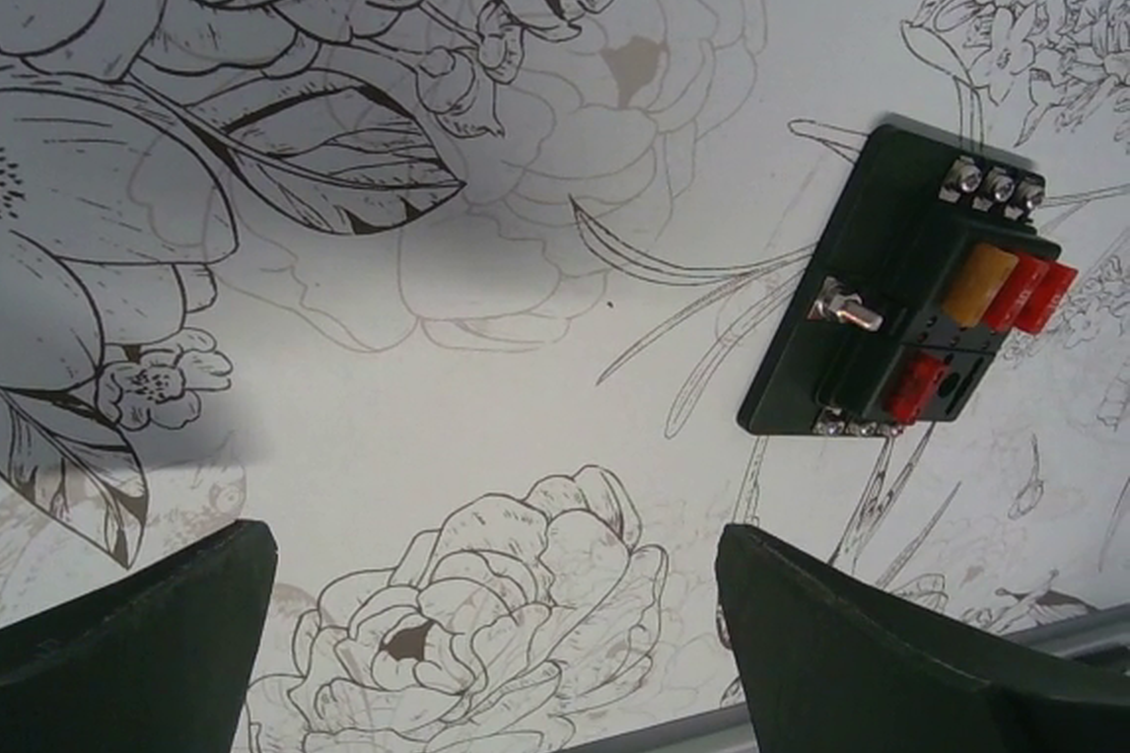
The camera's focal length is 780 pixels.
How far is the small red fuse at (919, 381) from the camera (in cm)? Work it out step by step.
Real size ≈ 1.8 cm
Opposite edges: (898, 419), (933, 357)
Apparent size = √((933 − 898)² + (419 − 357)²) = 71 px
Distance from the camera = focal length × real size / apparent size = 780 × 1.8 / 71 = 19.8 cm
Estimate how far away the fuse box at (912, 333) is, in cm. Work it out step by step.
Real size ≈ 8.3 cm
Opposite edges: (864, 437), (996, 157)
Apparent size = √((996 − 864)² + (437 − 157)²) = 310 px
Distance from the camera = focal length × real size / apparent size = 780 × 8.3 / 310 = 20.9 cm
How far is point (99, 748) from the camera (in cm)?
8.9
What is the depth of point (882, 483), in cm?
27.6
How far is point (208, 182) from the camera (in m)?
0.13
